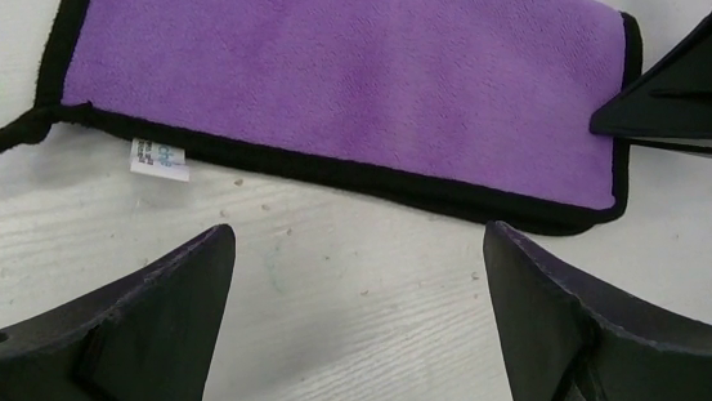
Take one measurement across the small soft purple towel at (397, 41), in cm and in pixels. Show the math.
Physical size ~ 29.7 cm
Edge pixels: (64, 0), (638, 71)
Apparent size = sqrt((638 - 64)**2 + (71 - 0)**2) = 578 px
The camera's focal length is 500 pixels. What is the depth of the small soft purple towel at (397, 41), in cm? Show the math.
Distance = focal length * physical size / apparent size = 500 * 29.7 / 578 = 25.7 cm
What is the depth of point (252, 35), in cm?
23.7
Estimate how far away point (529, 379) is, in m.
0.107
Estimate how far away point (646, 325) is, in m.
0.075
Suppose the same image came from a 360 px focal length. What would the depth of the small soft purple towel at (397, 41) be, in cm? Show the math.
Distance = focal length * physical size / apparent size = 360 * 29.7 / 578 = 18.5 cm
